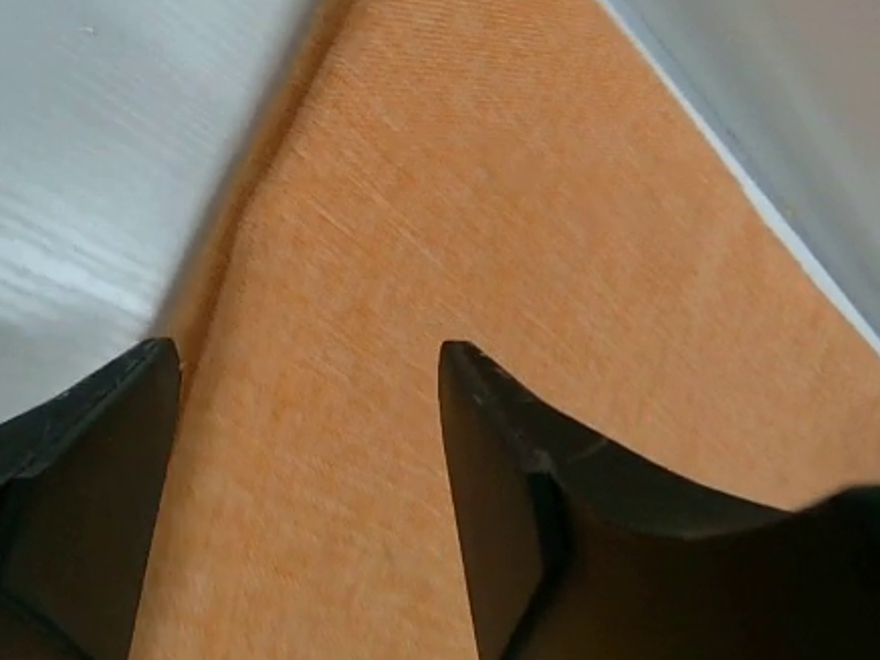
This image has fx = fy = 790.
**Question:** How far from the camera would you say the orange cloth at (507, 221) is?
(A) 272 mm
(B) 805 mm
(C) 390 mm
(D) 561 mm
**Answer:** A

**Question:** Can you confirm the orange cloth at (507, 221) lies to the right of the end effector?
(A) Yes
(B) No
**Answer:** A

